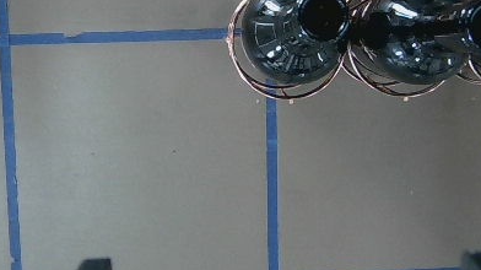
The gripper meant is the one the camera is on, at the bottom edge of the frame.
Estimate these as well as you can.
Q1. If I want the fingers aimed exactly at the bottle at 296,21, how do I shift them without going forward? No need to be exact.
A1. Getting the TCP in line with the bottle at 296,21 takes 15 mm to the right and 65 mm up.

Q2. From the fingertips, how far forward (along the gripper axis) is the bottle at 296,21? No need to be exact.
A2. The forward offset of the bottle at 296,21 from the gripper's fingertips along the approach axis is 123 mm.

